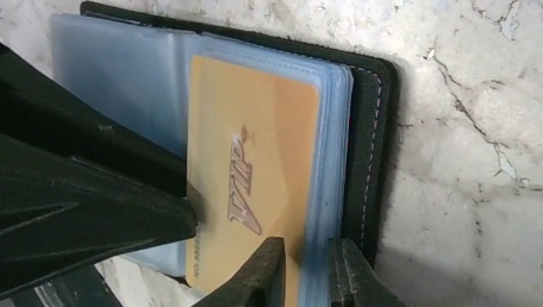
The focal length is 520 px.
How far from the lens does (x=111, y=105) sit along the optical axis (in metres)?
0.208

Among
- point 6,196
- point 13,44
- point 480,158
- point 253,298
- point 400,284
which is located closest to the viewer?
point 253,298

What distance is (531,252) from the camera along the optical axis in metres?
0.112

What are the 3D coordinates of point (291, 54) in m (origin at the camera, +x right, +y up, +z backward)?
(0.006, 0.028, -0.148)

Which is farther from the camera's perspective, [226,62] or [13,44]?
[13,44]

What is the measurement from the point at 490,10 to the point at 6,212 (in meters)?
0.148

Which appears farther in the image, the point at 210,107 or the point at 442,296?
the point at 210,107

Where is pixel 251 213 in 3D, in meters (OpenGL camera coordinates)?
(-0.006, -0.019, -0.165)

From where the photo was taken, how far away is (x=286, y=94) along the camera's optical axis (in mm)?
145

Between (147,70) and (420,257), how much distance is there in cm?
11.6

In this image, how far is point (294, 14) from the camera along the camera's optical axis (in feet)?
0.503

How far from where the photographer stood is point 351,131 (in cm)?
13.7

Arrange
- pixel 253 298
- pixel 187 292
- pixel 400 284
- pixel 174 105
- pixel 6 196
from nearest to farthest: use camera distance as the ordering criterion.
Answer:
pixel 253 298, pixel 400 284, pixel 6 196, pixel 174 105, pixel 187 292

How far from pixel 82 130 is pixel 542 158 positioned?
0.453 feet

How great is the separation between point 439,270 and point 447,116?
4.1 cm

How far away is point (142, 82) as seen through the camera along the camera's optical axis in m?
0.194

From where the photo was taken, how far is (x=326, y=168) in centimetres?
14.1

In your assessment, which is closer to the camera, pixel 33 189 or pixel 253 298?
pixel 253 298

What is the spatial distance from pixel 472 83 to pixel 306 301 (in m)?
0.081

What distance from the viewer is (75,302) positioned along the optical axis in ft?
1.039

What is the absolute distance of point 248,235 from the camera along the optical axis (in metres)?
0.169

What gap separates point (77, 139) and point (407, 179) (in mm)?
108

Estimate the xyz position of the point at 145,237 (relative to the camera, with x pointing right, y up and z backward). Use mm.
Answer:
(-41, -28, -177)
